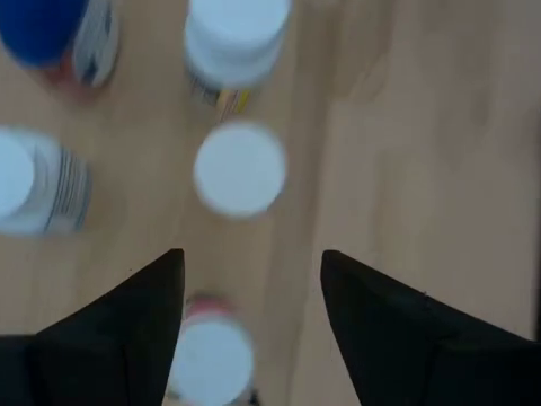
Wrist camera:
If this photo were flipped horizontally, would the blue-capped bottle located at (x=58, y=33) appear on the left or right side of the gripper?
right
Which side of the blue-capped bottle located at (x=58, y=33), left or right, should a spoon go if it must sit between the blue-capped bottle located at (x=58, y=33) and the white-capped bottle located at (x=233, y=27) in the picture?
right
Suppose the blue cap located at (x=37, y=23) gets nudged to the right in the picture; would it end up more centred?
yes
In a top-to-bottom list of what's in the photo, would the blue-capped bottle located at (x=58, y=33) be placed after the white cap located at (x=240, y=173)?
no
